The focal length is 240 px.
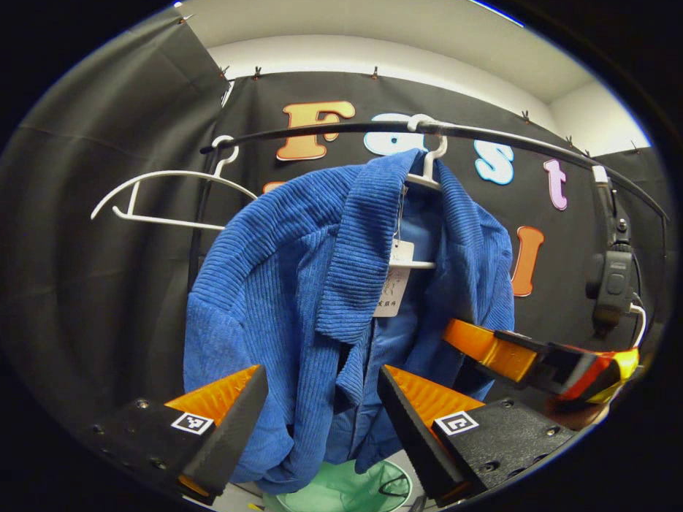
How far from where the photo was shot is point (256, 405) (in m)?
0.104

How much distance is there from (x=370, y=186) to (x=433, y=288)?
139 millimetres

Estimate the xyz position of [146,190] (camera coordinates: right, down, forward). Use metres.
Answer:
(-0.594, -0.233, 0.503)

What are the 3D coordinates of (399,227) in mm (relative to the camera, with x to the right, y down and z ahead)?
(59, -33, 232)

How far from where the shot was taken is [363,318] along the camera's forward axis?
17.7 cm

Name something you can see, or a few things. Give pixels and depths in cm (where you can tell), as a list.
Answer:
- blue corduroy jacket [291,297]: 18.0 cm
- black rail [313,129]: 27.1 cm
- mount [622,238]
- green hamper [342,494]
- empty white hanger [166,202]

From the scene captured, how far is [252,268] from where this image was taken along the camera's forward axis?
16.3 cm

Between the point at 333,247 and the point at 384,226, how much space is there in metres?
0.041

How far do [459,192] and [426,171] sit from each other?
44mm

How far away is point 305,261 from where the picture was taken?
0.173 meters

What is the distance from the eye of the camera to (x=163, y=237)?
614 millimetres

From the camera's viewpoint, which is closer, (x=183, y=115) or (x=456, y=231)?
(x=456, y=231)

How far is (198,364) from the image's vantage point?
0.391 feet

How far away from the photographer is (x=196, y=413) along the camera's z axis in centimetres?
6.5

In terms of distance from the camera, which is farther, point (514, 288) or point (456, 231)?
point (514, 288)

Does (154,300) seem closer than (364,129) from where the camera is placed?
No

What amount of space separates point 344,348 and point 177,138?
890mm

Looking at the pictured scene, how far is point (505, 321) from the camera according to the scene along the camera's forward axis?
24.2 centimetres
